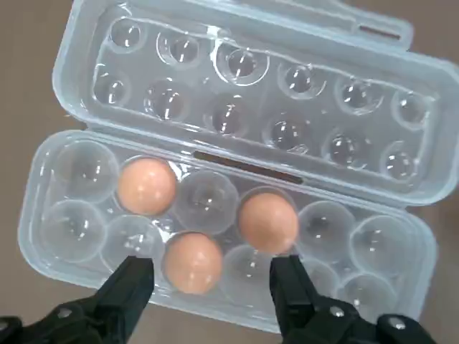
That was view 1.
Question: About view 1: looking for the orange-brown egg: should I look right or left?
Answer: left

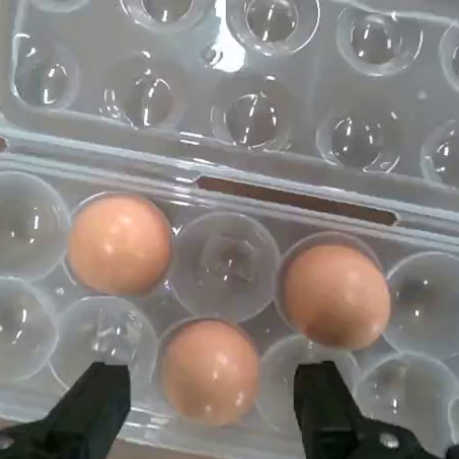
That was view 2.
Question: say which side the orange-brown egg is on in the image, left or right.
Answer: left

